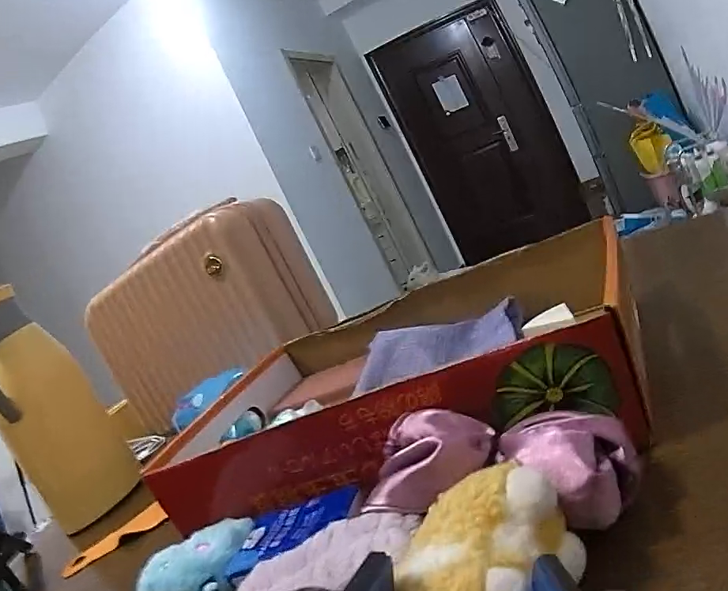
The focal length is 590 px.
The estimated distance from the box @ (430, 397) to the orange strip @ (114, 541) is 412 mm.
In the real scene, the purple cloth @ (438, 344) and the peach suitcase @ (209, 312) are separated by 341 mm, point to point.
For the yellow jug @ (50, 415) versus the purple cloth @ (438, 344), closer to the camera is the purple cloth.
